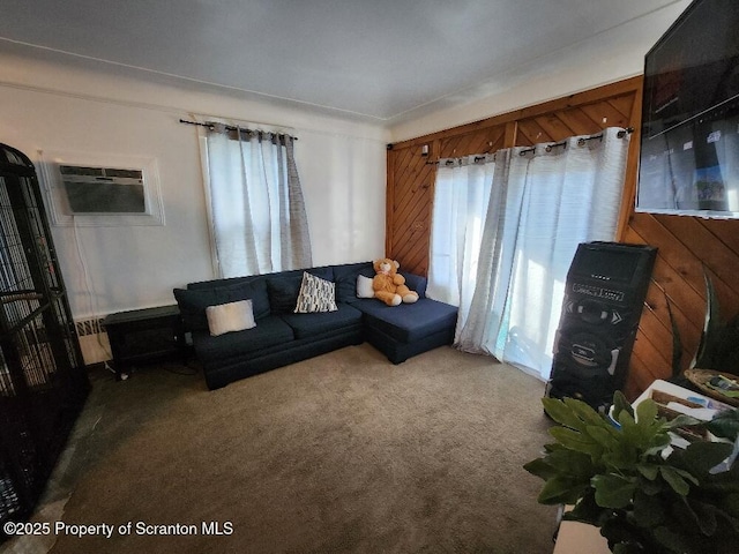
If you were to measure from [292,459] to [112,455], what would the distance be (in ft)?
3.73

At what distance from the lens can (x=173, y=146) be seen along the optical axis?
9.26ft

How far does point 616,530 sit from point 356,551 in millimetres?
1275

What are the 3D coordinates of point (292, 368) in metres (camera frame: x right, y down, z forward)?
(-0.75, 0.90, 2.85)

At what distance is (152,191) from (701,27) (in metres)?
3.72

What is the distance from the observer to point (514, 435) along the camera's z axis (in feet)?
6.64

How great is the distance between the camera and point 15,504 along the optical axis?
1438 millimetres

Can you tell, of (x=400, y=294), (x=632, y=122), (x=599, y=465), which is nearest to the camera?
(x=599, y=465)

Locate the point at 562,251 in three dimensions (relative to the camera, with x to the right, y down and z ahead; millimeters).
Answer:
(1621, -218, 2449)

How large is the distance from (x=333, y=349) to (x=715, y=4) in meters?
3.20

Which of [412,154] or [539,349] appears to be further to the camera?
[412,154]

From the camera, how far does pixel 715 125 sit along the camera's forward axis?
105cm

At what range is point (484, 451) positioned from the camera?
1.90m

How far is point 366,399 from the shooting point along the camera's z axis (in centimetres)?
241

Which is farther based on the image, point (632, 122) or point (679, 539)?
point (632, 122)

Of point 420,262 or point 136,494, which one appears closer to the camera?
point 136,494

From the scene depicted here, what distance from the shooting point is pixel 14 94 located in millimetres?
2232

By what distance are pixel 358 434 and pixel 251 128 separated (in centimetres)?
311

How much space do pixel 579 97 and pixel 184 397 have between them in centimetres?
395

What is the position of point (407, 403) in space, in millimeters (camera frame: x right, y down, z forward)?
(304, 1024, 2367)

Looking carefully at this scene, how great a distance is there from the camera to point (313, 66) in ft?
7.54

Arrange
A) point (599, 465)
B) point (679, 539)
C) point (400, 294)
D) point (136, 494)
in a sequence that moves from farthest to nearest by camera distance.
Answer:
point (400, 294) → point (136, 494) → point (599, 465) → point (679, 539)

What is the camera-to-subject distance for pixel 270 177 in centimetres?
329
